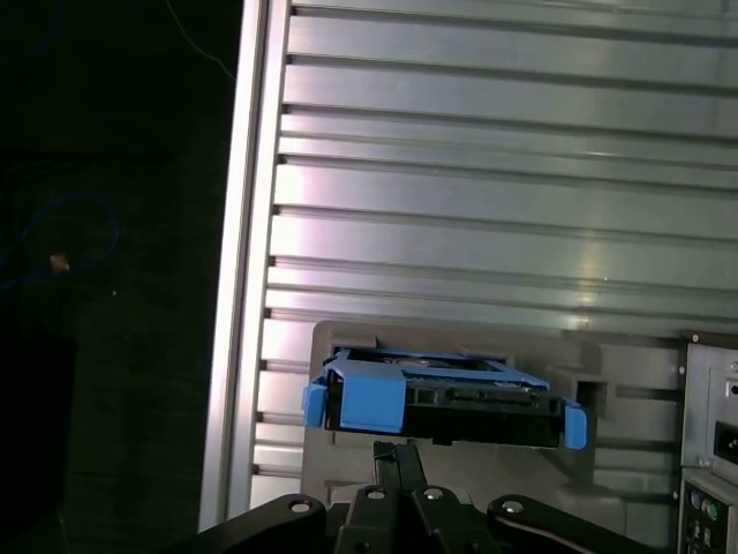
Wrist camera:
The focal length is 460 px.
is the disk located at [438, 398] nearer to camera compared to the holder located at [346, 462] Yes.
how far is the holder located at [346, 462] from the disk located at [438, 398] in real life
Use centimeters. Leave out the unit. 17.1
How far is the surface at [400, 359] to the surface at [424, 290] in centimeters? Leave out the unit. 7.1
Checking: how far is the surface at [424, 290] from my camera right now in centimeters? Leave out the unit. 35.0
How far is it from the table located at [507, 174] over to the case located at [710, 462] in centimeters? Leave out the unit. 25.5
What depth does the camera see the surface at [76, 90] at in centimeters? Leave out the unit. 118.4
